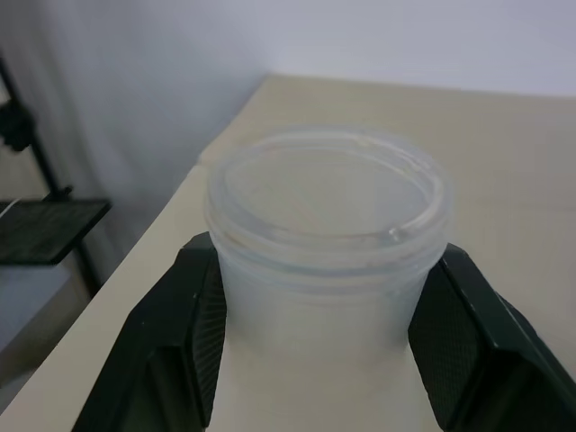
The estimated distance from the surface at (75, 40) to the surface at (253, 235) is 881 mm.
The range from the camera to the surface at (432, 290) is 71 mm.
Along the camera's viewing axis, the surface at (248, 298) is 71 mm out.
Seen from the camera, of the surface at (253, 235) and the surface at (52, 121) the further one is the surface at (52, 121).
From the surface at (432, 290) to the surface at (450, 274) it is 5 mm.
